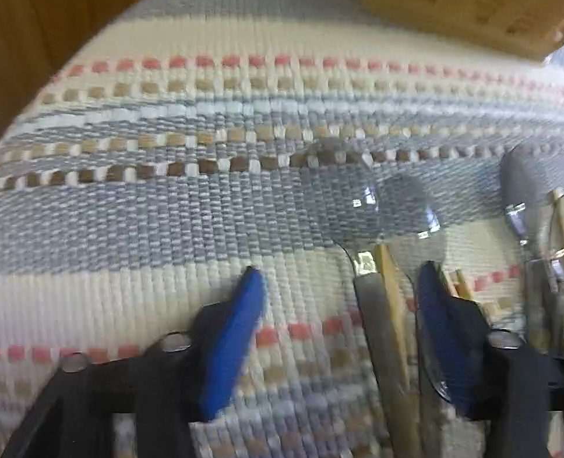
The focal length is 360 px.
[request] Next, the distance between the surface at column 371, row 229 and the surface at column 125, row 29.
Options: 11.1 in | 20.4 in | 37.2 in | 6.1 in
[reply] 6.1 in
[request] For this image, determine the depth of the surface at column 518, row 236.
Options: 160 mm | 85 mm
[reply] 160 mm
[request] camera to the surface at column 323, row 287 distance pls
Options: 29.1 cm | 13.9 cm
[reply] 13.9 cm
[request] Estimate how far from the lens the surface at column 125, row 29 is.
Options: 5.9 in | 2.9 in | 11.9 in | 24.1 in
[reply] 5.9 in
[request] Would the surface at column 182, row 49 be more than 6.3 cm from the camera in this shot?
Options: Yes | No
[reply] Yes
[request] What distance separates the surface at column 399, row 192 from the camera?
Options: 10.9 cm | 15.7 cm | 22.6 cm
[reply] 15.7 cm
